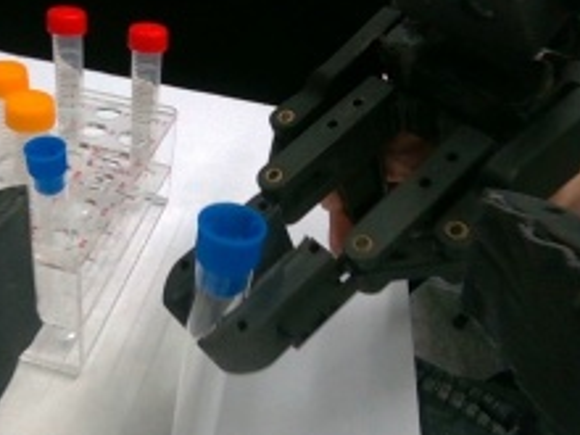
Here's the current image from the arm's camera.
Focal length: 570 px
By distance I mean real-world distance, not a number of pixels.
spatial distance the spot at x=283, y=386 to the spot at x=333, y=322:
5.7 centimeters
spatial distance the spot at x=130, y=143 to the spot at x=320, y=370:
16.0 centimeters
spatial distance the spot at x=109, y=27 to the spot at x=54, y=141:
83.8 centimeters
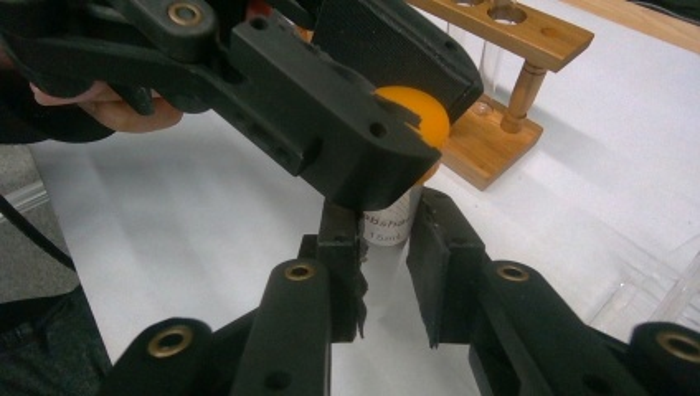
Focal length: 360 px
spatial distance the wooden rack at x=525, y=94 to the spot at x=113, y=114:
22.6 centimeters
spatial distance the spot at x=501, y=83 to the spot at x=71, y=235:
34.3 centimeters
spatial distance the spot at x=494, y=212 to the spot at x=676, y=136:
16.3 centimeters
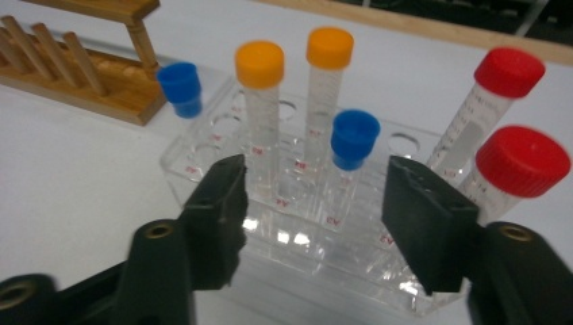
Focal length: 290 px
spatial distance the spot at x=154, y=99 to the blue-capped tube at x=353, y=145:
22.3 centimeters
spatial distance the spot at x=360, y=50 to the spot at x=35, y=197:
34.1 centimeters
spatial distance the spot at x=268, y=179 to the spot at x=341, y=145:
5.4 centimeters
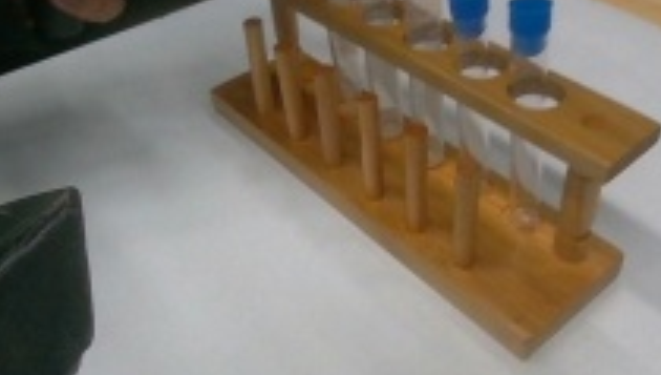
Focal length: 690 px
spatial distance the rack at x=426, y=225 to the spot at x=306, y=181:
7.6 centimeters
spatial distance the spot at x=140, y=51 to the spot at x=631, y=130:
34.6 centimeters
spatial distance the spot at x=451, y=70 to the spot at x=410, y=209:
6.4 centimeters
